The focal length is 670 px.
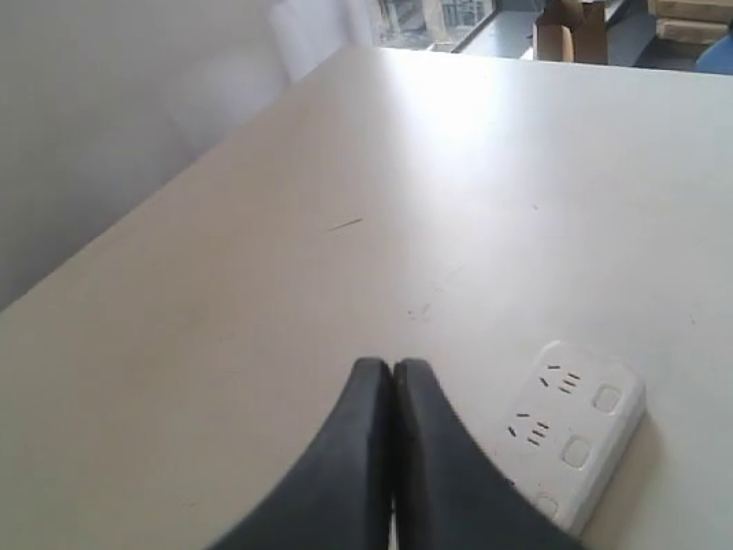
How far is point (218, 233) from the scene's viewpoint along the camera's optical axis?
2.173ft

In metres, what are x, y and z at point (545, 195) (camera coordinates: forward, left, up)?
(0.590, -0.159, 0.070)

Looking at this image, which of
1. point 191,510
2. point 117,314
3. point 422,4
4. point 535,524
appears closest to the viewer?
point 535,524

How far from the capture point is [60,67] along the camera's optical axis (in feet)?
2.20

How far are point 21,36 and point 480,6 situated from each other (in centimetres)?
187.8

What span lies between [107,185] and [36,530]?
39.8 centimetres

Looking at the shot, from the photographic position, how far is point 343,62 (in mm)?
902

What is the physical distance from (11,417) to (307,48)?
0.59 metres

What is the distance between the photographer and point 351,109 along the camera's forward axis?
2.625ft

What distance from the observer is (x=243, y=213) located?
681 millimetres

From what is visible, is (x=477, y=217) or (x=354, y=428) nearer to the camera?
(x=354, y=428)

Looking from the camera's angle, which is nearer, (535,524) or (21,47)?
(535,524)

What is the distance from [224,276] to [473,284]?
0.745 feet

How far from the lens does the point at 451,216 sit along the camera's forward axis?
1.973 ft

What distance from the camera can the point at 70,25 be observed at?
0.66 meters

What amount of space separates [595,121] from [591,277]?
22.4 centimetres

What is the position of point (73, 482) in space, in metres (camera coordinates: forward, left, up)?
(0.483, 0.200, -0.141)

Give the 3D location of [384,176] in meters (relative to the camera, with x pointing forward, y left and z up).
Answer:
(0.674, -0.018, 0.100)

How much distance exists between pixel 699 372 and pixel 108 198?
0.61m

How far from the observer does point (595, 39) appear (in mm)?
1647

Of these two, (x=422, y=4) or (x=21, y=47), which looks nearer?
(x=21, y=47)

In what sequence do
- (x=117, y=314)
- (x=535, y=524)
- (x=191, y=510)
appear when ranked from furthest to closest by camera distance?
1. (x=117, y=314)
2. (x=191, y=510)
3. (x=535, y=524)

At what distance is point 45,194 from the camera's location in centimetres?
69.9
